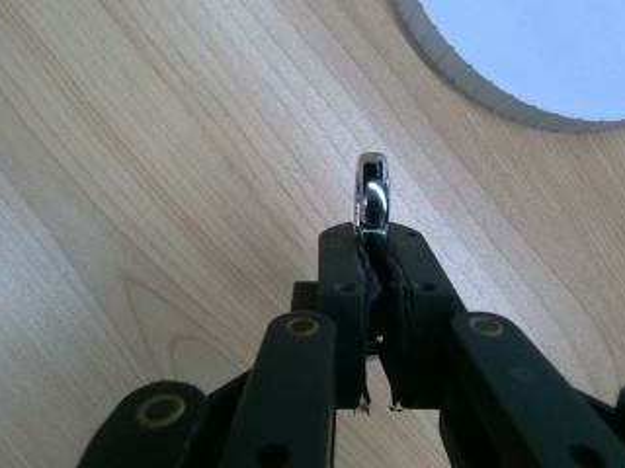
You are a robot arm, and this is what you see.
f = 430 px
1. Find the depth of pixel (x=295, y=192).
6.6 in
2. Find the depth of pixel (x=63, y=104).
6.3 in
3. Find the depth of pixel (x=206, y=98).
6.5 in
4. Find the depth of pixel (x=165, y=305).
6.3 in
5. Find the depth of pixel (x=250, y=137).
6.5 in
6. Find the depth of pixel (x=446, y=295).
3.1 in
